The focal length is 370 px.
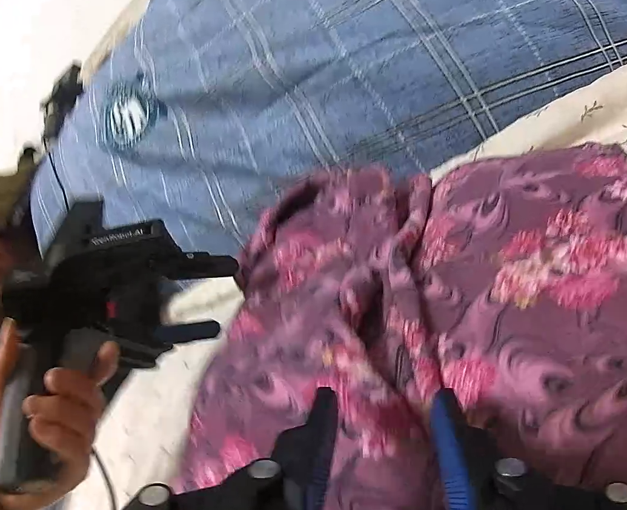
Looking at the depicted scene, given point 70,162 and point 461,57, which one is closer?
point 461,57

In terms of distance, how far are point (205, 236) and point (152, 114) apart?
0.189 m

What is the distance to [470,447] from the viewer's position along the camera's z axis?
7.4 cm

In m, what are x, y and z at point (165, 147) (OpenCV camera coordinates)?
(-0.199, -0.144, 0.454)

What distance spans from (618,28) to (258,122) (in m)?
0.374

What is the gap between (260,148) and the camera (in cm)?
39.4

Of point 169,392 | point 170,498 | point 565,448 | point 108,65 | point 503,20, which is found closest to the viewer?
point 170,498

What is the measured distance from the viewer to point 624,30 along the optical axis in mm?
198

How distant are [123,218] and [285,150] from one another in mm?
308

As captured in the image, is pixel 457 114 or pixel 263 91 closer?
pixel 457 114

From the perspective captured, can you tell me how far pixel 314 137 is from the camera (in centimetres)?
36.3

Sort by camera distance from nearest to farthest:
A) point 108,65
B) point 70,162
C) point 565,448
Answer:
point 565,448
point 108,65
point 70,162

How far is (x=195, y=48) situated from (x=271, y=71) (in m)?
0.125

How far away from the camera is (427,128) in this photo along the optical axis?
313 mm

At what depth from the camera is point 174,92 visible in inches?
16.68

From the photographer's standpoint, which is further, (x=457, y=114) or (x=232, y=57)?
(x=232, y=57)

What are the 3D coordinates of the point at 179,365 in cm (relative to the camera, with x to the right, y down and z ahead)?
(-14.8, 11.3, 37.2)

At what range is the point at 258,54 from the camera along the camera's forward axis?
1.185 ft

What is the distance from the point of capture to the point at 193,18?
15.17 inches

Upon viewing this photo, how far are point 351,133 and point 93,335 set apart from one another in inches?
10.96

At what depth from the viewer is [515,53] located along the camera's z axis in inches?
10.05

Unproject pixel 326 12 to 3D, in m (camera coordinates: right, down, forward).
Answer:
(0.002, -0.246, 0.320)

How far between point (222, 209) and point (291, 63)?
0.613 feet
